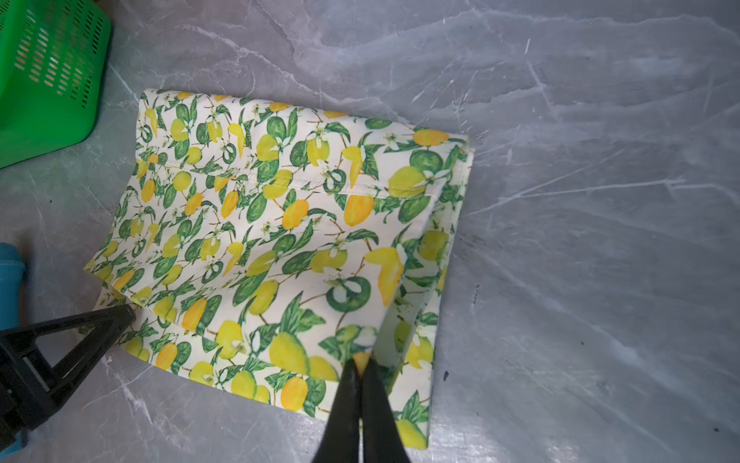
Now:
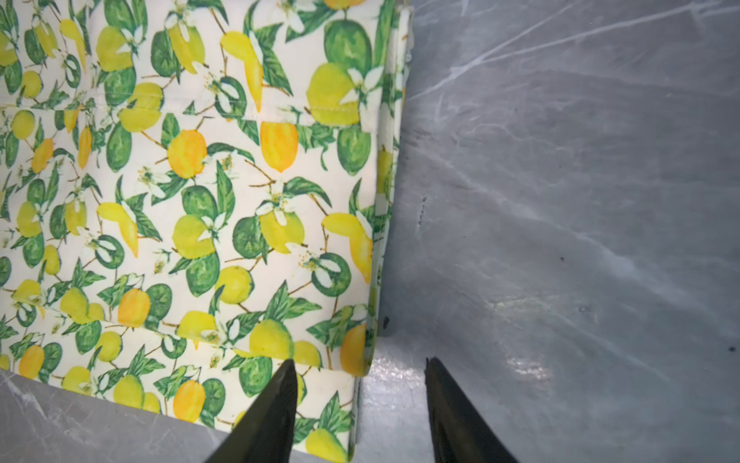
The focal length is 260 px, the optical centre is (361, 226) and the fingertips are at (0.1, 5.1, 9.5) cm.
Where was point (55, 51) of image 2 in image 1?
[219, 139]
